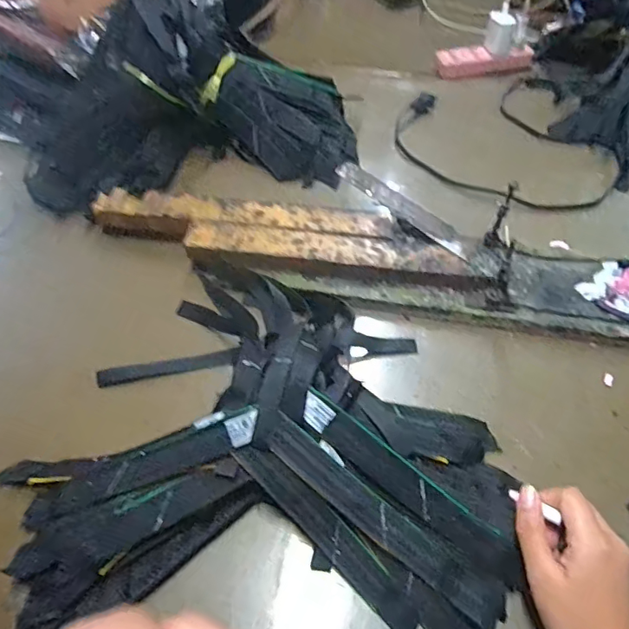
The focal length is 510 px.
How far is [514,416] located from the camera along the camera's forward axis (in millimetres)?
447

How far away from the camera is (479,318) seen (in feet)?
1.645

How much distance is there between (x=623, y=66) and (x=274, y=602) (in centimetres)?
79.7

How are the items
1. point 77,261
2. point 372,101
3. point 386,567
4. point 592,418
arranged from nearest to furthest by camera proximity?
1. point 386,567
2. point 592,418
3. point 77,261
4. point 372,101

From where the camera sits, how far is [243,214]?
558mm

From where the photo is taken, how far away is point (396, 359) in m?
0.489

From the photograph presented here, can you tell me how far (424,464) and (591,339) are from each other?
0.223m

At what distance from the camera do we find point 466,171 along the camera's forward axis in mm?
665

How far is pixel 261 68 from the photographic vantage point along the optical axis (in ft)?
2.172

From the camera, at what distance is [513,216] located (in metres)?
0.601

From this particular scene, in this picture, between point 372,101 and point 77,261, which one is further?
point 372,101

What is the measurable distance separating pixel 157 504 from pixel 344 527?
0.143 metres

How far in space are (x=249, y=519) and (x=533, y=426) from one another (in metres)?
0.262

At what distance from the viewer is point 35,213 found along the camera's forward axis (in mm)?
630

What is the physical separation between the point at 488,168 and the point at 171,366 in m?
0.463

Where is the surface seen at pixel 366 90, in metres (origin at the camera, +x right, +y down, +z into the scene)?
(0.075, -0.311, 0.754)

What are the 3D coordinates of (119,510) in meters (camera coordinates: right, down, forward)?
(-0.148, 0.150, 0.378)

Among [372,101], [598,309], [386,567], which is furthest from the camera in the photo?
[372,101]

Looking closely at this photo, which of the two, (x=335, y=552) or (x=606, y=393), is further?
(x=606, y=393)

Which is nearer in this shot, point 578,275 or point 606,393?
point 606,393

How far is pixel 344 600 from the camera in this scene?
360 mm

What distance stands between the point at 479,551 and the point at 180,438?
24.3 centimetres

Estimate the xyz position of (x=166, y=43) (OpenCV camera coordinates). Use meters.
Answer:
(-0.163, -0.298, 0.615)
